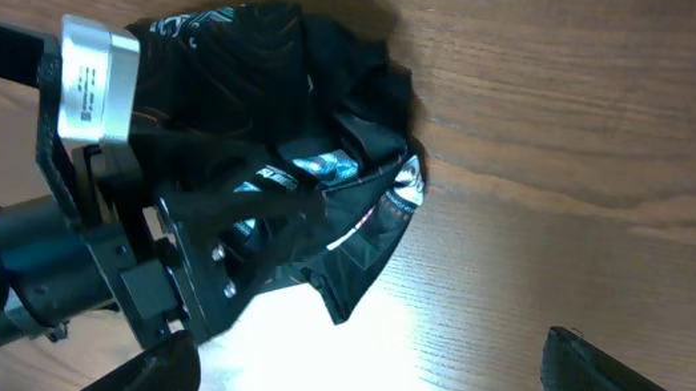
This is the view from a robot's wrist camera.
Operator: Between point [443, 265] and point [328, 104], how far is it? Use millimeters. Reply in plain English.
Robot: 157mm or so.
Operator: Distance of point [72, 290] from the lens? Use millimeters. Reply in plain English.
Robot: It's 186mm away.
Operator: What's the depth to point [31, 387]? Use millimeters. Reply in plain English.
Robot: That's 450mm.
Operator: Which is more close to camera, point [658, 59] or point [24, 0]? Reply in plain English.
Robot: Point [658, 59], it seems.
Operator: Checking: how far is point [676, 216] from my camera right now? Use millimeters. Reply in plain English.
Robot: Point [676, 216] sits about 304mm away.
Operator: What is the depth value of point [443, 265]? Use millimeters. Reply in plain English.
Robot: 344mm or so.
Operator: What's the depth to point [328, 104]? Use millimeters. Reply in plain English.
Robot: Close to 291mm.
